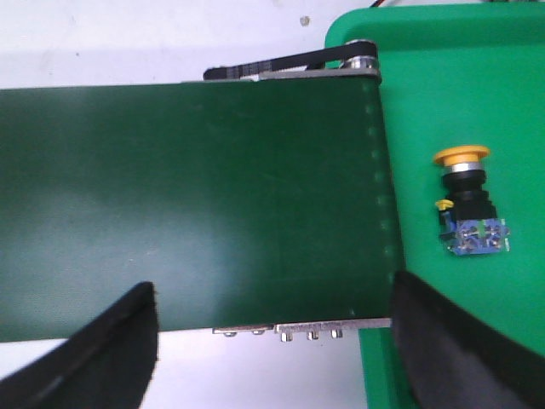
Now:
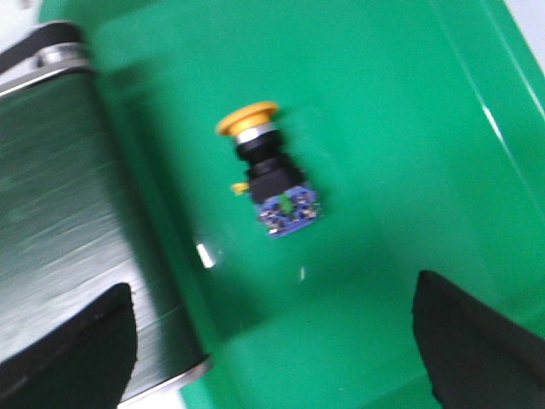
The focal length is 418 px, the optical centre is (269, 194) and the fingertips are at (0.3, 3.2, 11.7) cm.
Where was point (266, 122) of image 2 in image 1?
[477, 161]
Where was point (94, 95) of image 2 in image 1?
[378, 99]
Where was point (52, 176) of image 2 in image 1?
[350, 147]
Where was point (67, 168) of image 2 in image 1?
[359, 144]
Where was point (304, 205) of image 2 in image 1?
[495, 236]
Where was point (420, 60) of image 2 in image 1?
out of view
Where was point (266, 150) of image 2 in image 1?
[471, 183]
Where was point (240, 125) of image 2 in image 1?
[455, 158]
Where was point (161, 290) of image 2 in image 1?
[397, 254]
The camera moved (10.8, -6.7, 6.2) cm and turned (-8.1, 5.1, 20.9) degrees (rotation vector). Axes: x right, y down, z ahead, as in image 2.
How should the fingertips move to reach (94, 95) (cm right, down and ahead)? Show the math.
Same point in image 1: (378, 99)
Lens distortion: small
Without the rotation = (378, 99) rotated by (8.1, -5.1, -20.9) degrees = (291, 10)
Parallax in x = 291 - 94 = 197 px
Pixels from centre = 291 - 269 = 22 px
Depth = (focal length × move right - pixels from centre × move ahead) / parallax = (418 × 10.8 - 22 × 6.2) / 197 = (4514.4 - 136.4) / 197 = 4378 / 197 = 22.2 cm
Right of the camera = (x - centre x) × depth / focal length = (94 - 269) × 22.2 / 418 = -9.3 cm
Down from the camera = (y - centre y) × depth / focal length = (95 - 194) × 22.2 / 418 = -5.3 cm
From the fingertips = (right, down, depth) - fingertips = (-9.3, -5.3, 22.2) - (0.3, 3.2, 11.7) = (-9.6, -8.5, 10.5) cm
Would closing now pinch that exact spot? no
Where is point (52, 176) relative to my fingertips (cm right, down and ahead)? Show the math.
Same point in image 1: (350, 147)
Lens distortion: small
Without the rotation = (350, 147) rotated by (8.1, -5.1, -20.9) degrees = (281, 68)
Parallax in x = 281 - 52 = 229 px
Pixels from centre = 281 - 269 = 12 px
Depth = (focal length × move right - pixels from centre × move ahead) / parallax = (418 × 10.8 - 12 × 6.2) / 229 = (4514.4 - 74.4) / 229 = 4440 / 229 = 19.4 cm
Right of the camera = (x - centre x) × depth / focal length = (52 - 269) × 19.4 / 418 = -10.1 cm
Down from the camera = (y - centre y) × depth / focal length = (176 - 194) × 19.4 / 418 = -0.8 cm
From the fingertips = (right, down, depth) - fingertips = (-10.1, -0.8, 19.4) - (0.3, 3.2, 11.7) = (-10.4, -4.0, 7.7) cm
Would closing now pinch that exact spot? no
